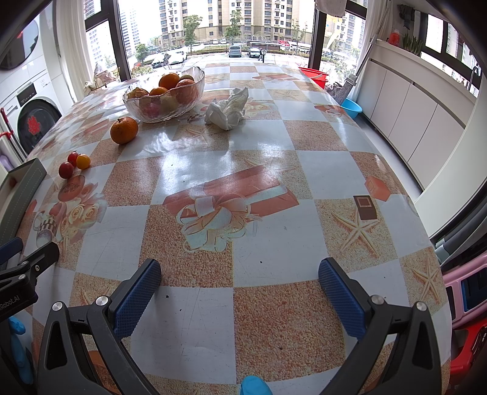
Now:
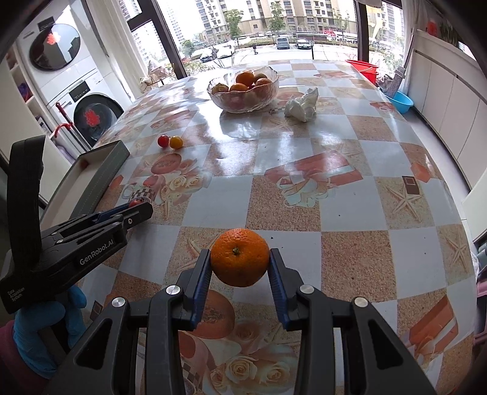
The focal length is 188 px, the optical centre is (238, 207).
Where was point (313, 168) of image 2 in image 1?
[228, 192]
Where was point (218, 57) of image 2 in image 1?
[169, 63]
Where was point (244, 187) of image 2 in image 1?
[137, 222]
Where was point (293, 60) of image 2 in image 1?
[234, 63]
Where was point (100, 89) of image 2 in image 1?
[46, 92]
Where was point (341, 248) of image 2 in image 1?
[263, 309]
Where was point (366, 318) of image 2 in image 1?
on the gripper
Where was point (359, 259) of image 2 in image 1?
[291, 322]
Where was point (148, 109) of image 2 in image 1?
[76, 119]
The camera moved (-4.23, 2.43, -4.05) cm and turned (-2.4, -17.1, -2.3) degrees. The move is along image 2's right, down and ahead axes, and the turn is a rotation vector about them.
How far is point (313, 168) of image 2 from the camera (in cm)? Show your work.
Same point in image 1: (228, 192)
Lens distortion: too large to triangulate
Estimated depth: about 18.2 cm
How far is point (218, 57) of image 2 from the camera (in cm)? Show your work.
Same point in image 1: (169, 63)
Lens distortion: too large to triangulate
Estimated depth: about 272.9 cm
